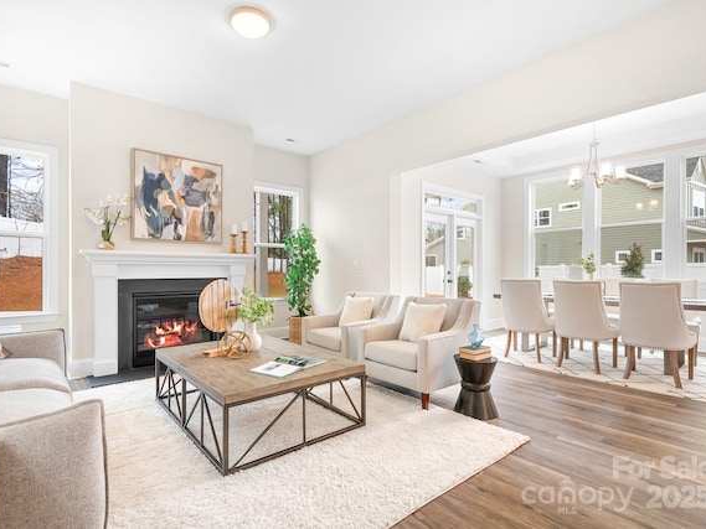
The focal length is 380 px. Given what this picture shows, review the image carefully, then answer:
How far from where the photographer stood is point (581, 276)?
16.6 feet

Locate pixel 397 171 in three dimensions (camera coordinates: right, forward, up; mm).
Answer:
(565, 4848, 1189)

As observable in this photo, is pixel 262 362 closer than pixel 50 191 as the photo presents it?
Yes

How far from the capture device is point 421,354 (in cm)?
292

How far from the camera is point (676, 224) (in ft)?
17.1

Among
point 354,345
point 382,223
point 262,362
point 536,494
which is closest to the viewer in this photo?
point 536,494

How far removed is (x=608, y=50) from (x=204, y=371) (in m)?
3.83

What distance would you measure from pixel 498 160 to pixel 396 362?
458cm

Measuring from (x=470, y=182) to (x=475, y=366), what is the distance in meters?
4.55

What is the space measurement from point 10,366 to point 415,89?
13.3ft

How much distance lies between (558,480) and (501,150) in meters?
5.30

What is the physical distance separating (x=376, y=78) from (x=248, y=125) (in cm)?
201

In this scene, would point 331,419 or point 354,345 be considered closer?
point 331,419

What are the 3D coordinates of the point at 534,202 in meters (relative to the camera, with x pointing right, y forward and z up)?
(3.24, 6.87, 1.11)

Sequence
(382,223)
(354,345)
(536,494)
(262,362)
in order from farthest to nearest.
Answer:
(382,223)
(354,345)
(262,362)
(536,494)

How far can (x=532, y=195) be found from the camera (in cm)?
687

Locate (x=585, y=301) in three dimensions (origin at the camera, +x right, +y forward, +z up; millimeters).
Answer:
(2440, 4054, -391)

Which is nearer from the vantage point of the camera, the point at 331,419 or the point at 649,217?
the point at 331,419

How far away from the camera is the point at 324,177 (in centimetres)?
598

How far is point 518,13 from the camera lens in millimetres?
2826

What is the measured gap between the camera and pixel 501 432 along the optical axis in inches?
99.4

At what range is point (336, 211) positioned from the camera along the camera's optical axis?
5.75m

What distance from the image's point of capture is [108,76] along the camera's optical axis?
367 cm
